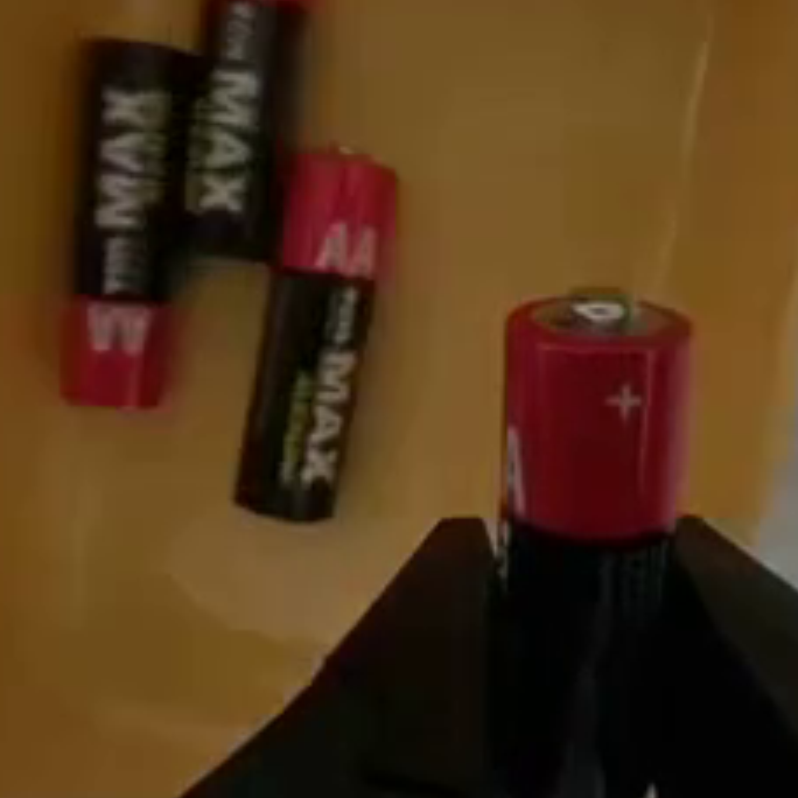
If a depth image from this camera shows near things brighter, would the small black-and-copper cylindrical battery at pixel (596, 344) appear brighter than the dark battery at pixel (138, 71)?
Yes
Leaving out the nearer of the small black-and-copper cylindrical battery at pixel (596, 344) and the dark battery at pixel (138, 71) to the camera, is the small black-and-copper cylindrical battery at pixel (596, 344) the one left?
No
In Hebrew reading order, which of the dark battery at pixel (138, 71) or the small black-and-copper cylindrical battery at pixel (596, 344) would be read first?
The small black-and-copper cylindrical battery
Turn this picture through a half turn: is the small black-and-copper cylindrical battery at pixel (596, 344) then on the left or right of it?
Left
